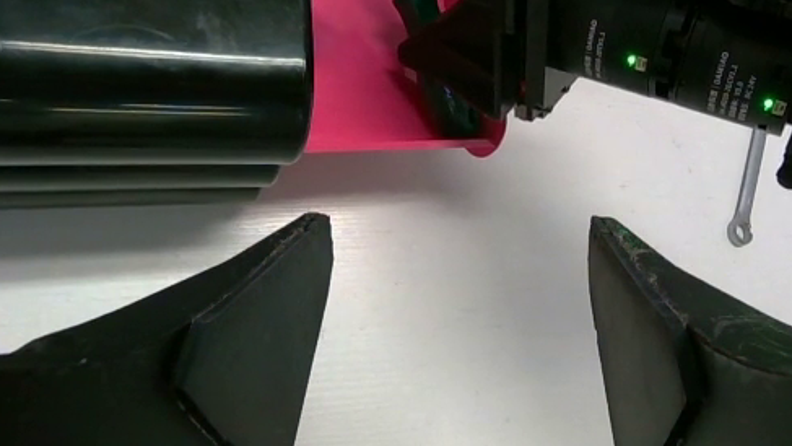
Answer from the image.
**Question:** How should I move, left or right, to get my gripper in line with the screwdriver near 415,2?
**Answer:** left

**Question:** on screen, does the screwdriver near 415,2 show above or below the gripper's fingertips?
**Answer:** above

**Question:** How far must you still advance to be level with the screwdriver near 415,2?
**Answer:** 20.4 centimeters

